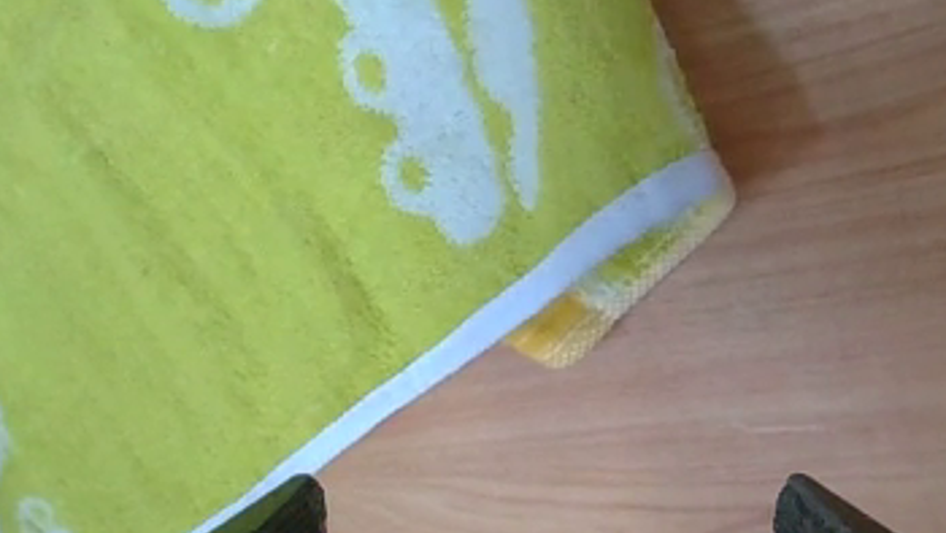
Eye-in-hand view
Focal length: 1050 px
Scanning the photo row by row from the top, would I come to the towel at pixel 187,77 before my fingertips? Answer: Yes.
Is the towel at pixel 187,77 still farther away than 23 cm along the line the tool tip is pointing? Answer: no
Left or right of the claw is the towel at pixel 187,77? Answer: Left, judging by the image.
